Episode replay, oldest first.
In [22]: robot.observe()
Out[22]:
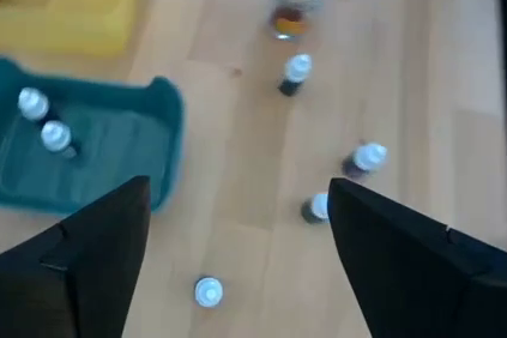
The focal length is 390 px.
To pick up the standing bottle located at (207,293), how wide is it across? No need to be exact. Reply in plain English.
I'd say 0.02 m.
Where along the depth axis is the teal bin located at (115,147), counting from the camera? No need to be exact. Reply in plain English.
Approximately 0.31 m.
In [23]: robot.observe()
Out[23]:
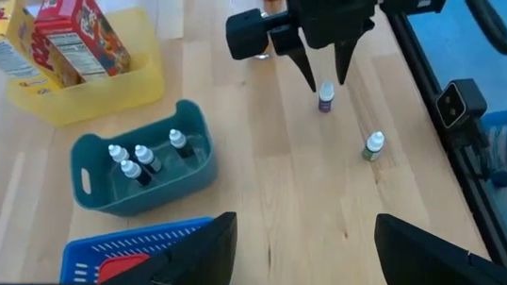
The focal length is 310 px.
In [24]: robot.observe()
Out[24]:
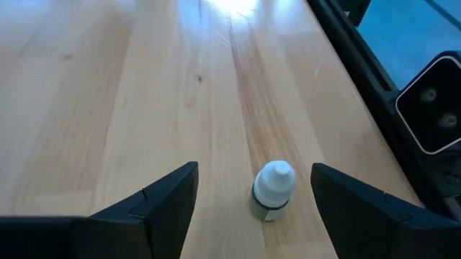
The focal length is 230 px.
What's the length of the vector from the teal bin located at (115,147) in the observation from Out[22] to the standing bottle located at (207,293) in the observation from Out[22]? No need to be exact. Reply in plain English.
About 0.13 m.
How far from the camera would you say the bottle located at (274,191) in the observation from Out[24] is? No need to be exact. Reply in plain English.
Roughly 0.10 m.
